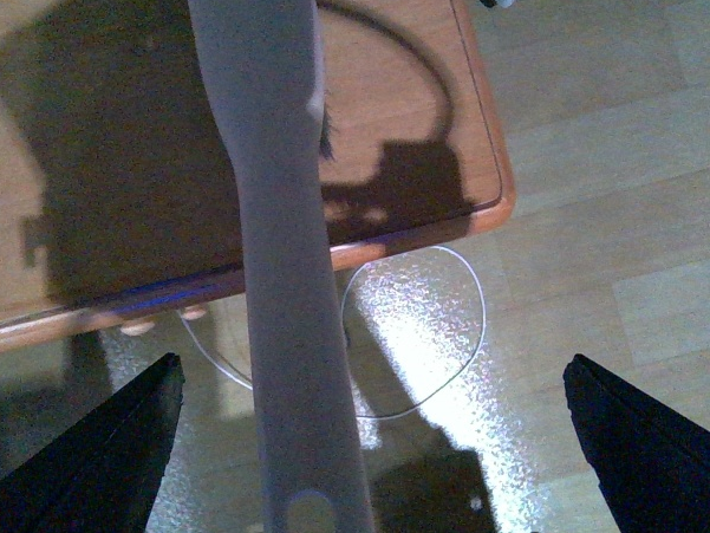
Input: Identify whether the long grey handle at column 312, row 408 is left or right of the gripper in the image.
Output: Left
